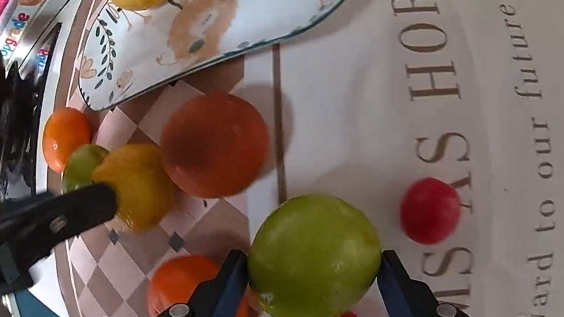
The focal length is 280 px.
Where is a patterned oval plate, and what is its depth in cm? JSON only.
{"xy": [294, 0], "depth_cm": 14.2}
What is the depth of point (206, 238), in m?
0.166
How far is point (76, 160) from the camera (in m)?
0.152
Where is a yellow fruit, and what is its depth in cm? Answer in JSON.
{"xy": [131, 169], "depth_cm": 13.2}
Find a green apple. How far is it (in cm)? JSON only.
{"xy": [314, 257], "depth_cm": 9.2}
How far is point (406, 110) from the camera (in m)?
0.134
